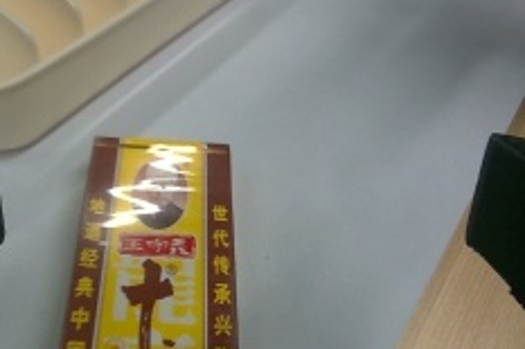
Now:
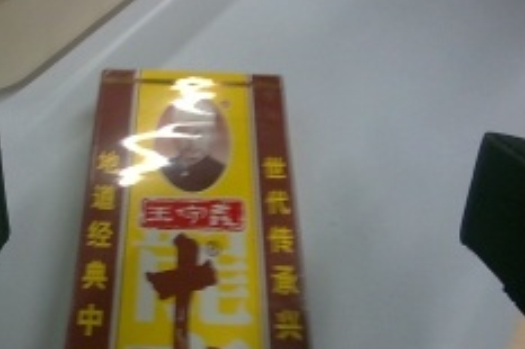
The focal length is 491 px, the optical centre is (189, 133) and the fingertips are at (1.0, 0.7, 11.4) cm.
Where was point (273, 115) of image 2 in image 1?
[221, 174]
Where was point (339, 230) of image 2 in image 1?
[273, 263]
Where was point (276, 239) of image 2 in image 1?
[217, 265]
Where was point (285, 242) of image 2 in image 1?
[223, 267]
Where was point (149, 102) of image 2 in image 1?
[129, 162]
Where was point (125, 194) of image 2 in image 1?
[108, 230]
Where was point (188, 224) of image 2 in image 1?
[154, 253]
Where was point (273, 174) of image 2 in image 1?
[218, 217]
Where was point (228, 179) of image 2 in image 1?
[185, 220]
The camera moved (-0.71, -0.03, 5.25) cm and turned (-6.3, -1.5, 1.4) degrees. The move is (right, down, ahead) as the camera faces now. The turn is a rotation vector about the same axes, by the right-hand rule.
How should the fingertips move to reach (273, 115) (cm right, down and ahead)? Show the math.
In image 1: (221, 174)
Lens distortion: small
With the camera's turn undone = (221, 174) rotated by (6.3, 1.5, -1.4) degrees = (234, 119)
Disparity in x = 234 - 273 = -39 px
Pixels from centre = 234 - 189 = 45 px
Depth = (focal length * move right - pixels from centre * move ahead) / disparity = (491 * (-0.71) - 45 * 5.25) / (-39) = (-348.61 - 236.25) / (-39) = -584.86 / (-39) = 15.0 cm
Right of the camera = (x - centre x) * depth / focal length = (273 - 189) * 15.0 / 491 = 2.6 cm
Down from the camera = (y - centre y) * depth / focal length = (115 - 133) * 15.0 / 491 = -0.5 cm
From the fingertips = (right, down, depth) - fingertips = (2.6, -0.5, 15.0) - (1.0, 0.7, 11.4) = (1.6, -1.2, 3.6) cm
Between the fingers? no
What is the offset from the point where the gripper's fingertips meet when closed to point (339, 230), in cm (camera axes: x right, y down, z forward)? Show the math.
In image 1: (273, 263)
Lens distortion: small
With the camera's turn undone = (273, 263) rotated by (6.3, 1.5, -1.4) degrees = (287, 205)
Disparity in x = 287 - 339 = -52 px
Pixels from centre = 287 - 189 = 98 px
Depth = (focal length * move right - pixels from centre * move ahead) / disparity = (491 * (-0.71) - 98 * 5.25) / (-52) = (-348.61 - 514.5) / (-52) = -863.11 / (-52) = 16.6 cm
Right of the camera = (x - centre x) * depth / focal length = (339 - 189) * 16.6 / 491 = 5.1 cm
Down from the camera = (y - centre y) * depth / focal length = (230 - 133) * 16.6 / 491 = 3.3 cm
From the fingertips = (right, down, depth) - fingertips = (5.1, 3.3, 16.6) - (1.0, 0.7, 11.4) = (4.1, 2.6, 5.2) cm
Between the fingers? no
